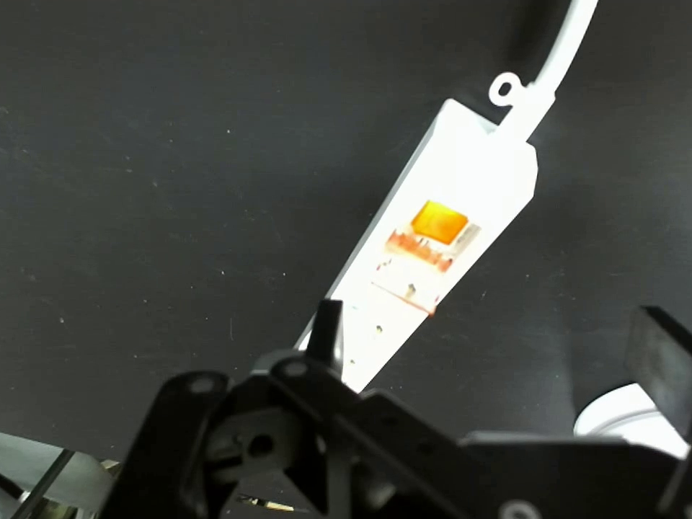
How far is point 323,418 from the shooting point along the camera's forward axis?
9.7cm

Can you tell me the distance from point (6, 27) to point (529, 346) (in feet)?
1.117

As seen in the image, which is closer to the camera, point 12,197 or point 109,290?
point 12,197

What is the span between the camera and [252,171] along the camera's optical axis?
0.991 ft

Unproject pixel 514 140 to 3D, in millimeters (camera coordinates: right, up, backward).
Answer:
(72, 51, -222)

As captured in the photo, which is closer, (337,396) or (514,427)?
(337,396)

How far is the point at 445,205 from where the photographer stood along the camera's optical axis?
0.244 meters

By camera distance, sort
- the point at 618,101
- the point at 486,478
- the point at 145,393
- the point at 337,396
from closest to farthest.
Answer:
the point at 486,478 → the point at 337,396 → the point at 618,101 → the point at 145,393

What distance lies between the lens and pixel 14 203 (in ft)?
1.245

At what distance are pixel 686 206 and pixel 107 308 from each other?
40.6 cm

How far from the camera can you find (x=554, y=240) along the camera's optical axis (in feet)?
0.893

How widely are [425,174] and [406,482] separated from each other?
0.591ft

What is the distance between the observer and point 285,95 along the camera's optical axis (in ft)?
0.870

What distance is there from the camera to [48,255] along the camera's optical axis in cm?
41.0

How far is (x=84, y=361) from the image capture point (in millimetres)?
504

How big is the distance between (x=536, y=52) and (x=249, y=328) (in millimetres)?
275

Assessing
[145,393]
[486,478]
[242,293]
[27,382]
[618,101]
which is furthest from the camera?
[27,382]

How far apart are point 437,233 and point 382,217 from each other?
3.0cm

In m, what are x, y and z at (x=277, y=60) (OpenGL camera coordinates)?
(-0.032, 0.094, -0.255)

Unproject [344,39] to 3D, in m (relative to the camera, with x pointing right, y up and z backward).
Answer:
(0.000, 0.099, -0.238)

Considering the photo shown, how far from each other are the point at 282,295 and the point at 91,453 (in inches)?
16.95

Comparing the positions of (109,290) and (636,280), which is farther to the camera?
(109,290)

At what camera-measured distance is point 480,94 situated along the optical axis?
9.23 inches
